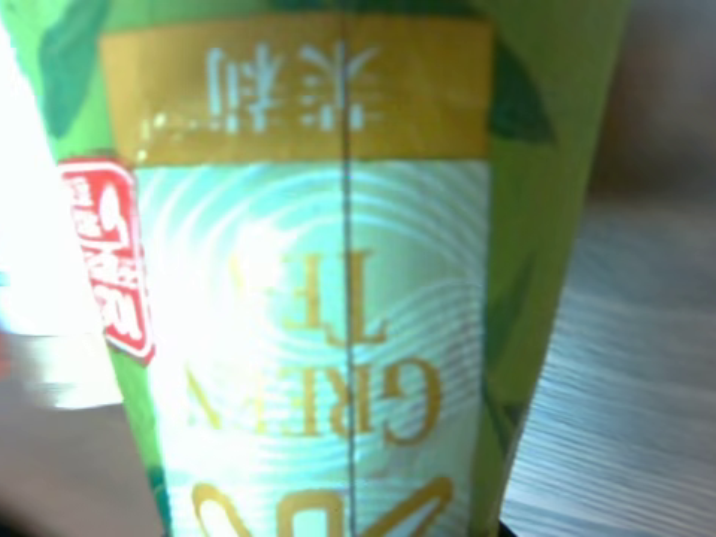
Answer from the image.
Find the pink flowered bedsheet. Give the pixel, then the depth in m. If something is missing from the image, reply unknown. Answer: unknown
